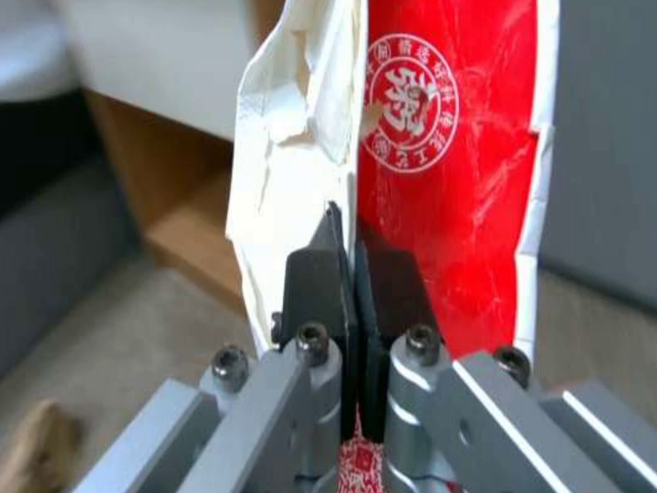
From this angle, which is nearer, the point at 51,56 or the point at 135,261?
the point at 51,56

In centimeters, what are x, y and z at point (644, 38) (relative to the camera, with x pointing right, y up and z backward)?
(32.1, 15.9, -41.7)

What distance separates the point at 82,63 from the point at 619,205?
2.283 feet

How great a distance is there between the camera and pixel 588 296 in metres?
0.561

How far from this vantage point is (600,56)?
0.447m

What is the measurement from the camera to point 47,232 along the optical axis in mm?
648

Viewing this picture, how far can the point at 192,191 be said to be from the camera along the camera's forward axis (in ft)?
2.425

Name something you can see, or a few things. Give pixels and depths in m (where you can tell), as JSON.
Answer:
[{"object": "brown scrap", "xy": [24, 466], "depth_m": 0.472}, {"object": "crumpled red-and-white carton", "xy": [445, 158]}]

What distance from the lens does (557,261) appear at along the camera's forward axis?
58.5 centimetres

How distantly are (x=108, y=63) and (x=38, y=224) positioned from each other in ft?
0.987

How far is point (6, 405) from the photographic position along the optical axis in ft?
1.916

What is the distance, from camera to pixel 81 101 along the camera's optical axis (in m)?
0.639

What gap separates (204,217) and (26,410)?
341 mm

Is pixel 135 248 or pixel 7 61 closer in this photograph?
pixel 7 61

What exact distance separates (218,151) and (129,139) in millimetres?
185

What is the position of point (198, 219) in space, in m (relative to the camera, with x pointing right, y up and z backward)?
(-0.226, 0.035, -0.686)

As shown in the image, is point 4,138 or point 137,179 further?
point 137,179

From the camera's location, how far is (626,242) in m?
0.514
